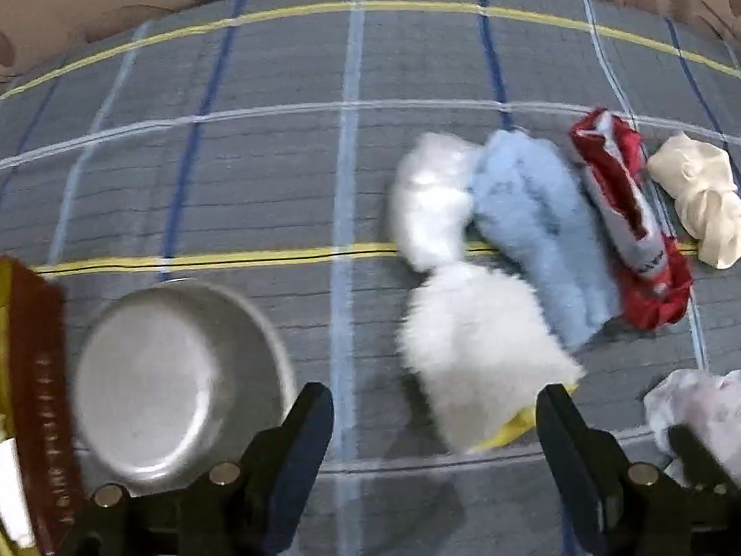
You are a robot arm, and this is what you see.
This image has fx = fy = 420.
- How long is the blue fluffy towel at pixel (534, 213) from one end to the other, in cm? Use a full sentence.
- The physical length of the blue fluffy towel at pixel (534, 213) comes to roughly 10.6 centimetres.
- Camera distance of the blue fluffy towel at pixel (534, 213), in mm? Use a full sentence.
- Relative to the camera, the blue fluffy towel at pixel (534, 213) sits at a depth of 205 millimetres.
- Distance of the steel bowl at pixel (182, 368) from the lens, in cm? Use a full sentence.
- Along the camera's viewing axis, the steel bowl at pixel (182, 368) is 15.0 centimetres out.
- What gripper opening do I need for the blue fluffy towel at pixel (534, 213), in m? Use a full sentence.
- To fit around the blue fluffy towel at pixel (534, 213), the fingers should spread 0.048 metres.
